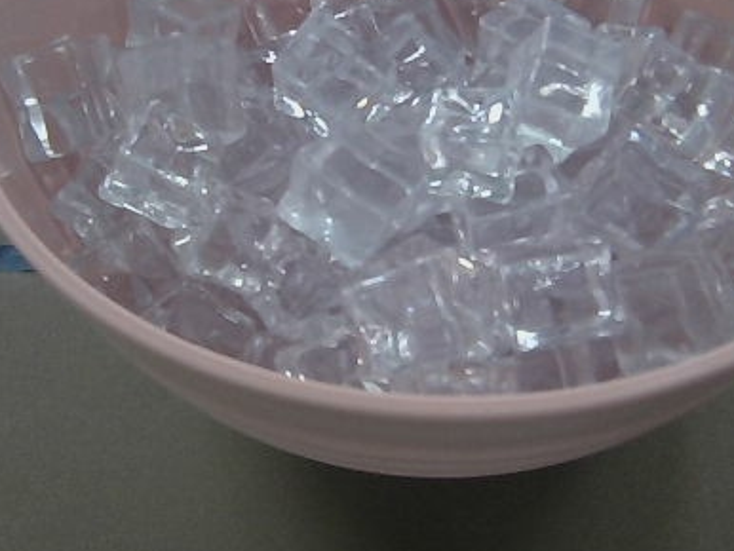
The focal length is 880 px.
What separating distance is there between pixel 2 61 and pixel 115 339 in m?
0.081

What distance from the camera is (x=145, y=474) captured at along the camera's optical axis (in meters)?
0.227

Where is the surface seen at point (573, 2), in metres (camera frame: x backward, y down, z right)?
(-0.252, -0.078, 0.059)

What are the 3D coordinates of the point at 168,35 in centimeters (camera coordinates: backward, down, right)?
(-21.9, -6.1, -5.0)

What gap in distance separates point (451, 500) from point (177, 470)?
69 millimetres

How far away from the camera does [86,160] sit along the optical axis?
19.9cm

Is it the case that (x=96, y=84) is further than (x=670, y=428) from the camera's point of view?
No

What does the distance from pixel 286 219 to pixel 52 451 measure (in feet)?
0.312

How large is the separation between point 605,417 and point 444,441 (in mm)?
25

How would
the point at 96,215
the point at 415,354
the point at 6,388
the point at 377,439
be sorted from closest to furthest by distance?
the point at 377,439 → the point at 415,354 → the point at 96,215 → the point at 6,388

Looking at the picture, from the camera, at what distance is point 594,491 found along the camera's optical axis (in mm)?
223

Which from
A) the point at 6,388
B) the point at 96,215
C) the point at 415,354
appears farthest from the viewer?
the point at 6,388

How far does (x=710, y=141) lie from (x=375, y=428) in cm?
11.1

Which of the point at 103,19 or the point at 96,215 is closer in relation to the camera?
the point at 96,215

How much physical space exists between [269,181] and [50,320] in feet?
0.310

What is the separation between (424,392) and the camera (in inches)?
6.47

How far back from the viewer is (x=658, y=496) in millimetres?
223

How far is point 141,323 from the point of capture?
0.449ft

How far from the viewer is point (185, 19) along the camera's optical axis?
0.222m

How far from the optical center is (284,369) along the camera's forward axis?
0.550ft

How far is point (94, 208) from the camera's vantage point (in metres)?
0.191

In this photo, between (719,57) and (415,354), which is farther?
(719,57)

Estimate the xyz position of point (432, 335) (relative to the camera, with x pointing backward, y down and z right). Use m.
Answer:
(-0.170, 0.011, 0.012)
